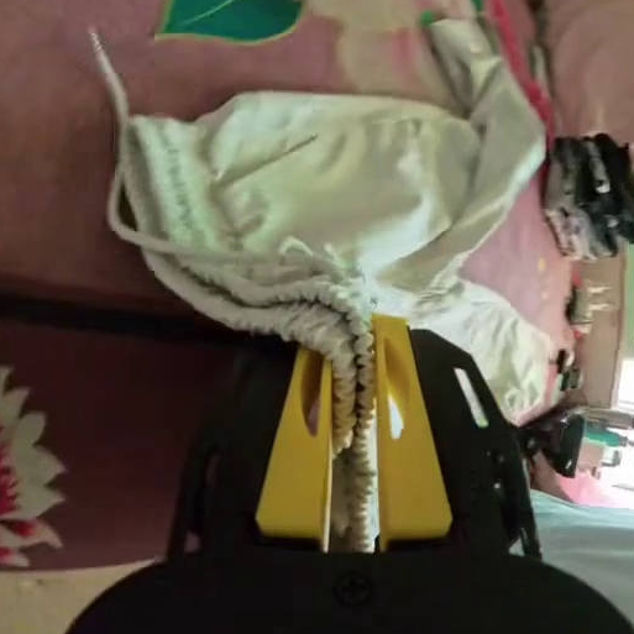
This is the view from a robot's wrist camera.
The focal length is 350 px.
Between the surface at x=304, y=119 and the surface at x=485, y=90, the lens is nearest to the surface at x=304, y=119.
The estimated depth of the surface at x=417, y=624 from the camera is 39 mm.
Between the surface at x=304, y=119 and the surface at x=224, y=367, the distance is 232 mm.
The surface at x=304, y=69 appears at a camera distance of 295 mm.
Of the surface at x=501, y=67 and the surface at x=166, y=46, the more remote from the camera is the surface at x=501, y=67.
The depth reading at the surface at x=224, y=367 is 265 mm.
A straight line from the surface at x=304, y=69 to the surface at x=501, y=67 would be 406 mm long.
